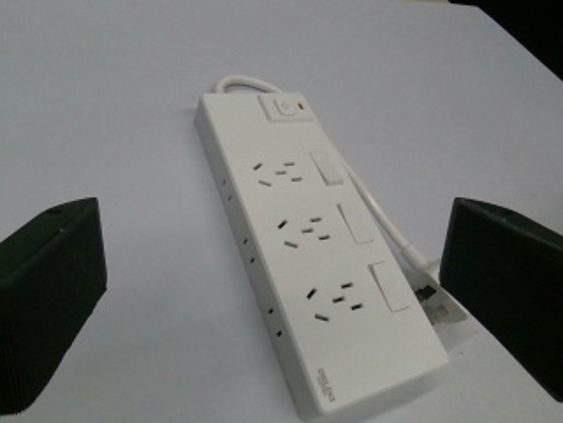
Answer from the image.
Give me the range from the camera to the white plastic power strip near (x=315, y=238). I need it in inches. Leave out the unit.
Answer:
9
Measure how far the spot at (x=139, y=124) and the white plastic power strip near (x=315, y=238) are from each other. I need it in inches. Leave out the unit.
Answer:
6
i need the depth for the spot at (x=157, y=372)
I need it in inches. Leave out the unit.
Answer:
7
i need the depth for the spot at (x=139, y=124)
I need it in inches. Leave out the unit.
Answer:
10
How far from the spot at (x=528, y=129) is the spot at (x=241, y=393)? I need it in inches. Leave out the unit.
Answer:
17
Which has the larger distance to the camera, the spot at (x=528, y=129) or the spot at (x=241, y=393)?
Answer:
spot at (x=528, y=129)
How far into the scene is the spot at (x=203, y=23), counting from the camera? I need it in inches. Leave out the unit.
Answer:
14
